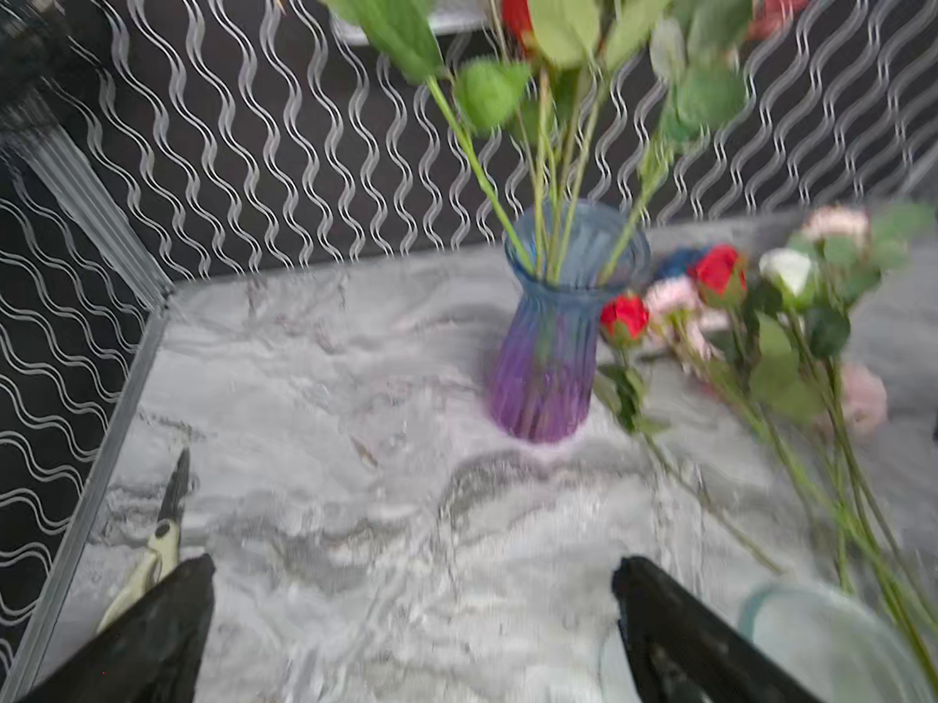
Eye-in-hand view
Can you tell me the distance from the gripper's fingers to the green stem at (512,236) (m)? A rough figure will do. -> 0.26
Can you tell me the distance from the gripper's fingers to the purple-blue vase at (542,383) (m)? A rough figure will do. -> 0.31
